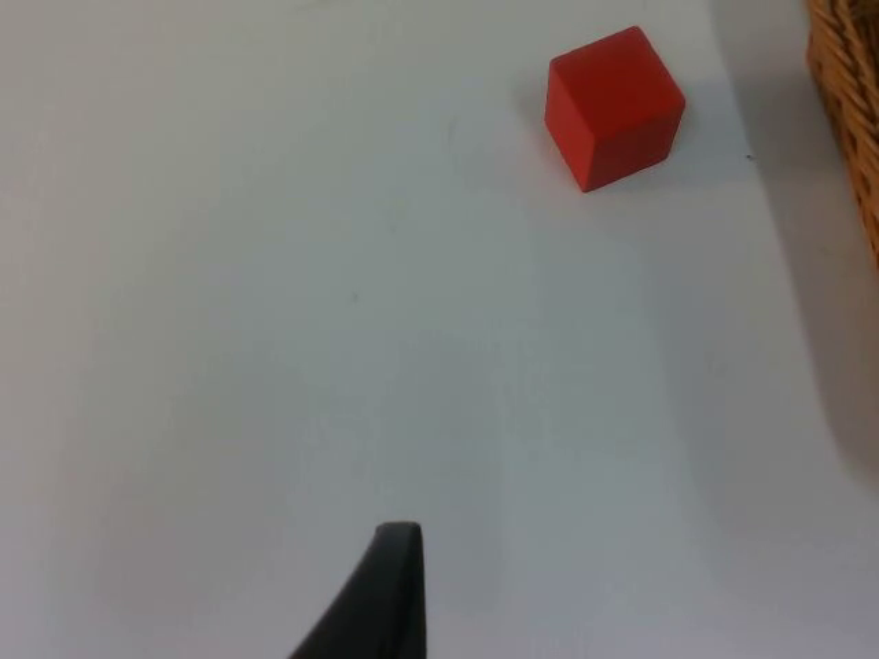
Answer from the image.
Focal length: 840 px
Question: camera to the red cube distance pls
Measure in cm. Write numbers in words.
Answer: thirty-nine centimetres

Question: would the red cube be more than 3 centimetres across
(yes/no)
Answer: yes

